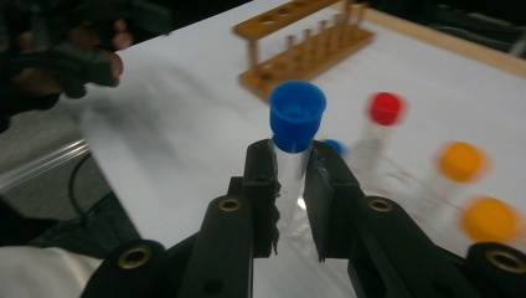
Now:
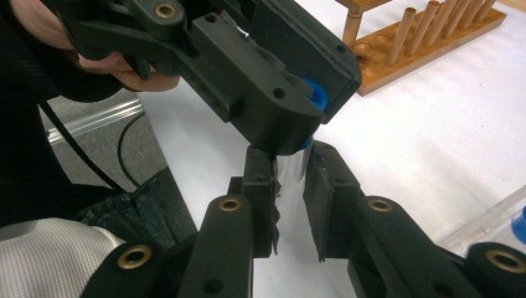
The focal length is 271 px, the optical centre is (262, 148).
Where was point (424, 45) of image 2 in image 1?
[314, 60]
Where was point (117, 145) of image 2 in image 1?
[68, 187]
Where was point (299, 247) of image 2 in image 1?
hidden
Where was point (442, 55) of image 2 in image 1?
[331, 67]
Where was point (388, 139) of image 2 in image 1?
hidden
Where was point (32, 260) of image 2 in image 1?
out of view
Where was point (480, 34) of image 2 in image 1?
[358, 48]
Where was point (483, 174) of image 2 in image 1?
hidden
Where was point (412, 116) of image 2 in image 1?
hidden
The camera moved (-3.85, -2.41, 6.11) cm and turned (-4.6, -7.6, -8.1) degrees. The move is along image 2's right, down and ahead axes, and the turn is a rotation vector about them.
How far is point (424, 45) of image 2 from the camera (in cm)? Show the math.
Match in image 1: (314, 60)
Lens distortion: small
Corrected for the turn = (314, 60) rotated by (4.6, 7.6, 8.1) degrees = (369, 43)
Parallax in x = 369 − 424 = -55 px
Pixels from centre = 369 − 262 = 107 px
Depth = (focal length × move right − pixels from centre × move ahead) ÷ parallax = (271 × (-3.85) − 107 × 6.11) ÷ (-55) = (-1043.35 − 653.77) ÷ (-55) = -1697.12 ÷ (-55) = 30.9 cm
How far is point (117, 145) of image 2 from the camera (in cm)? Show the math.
Match in image 1: (68, 187)
Lens distortion: small
Corrected for the turn = (68, 187) rotated by (4.6, 7.6, 8.1) degrees = (117, 140)
Parallax in y = 140 − 145 = -5 px, too small to triangulate
Depth by eye ≈ 109.9 cm
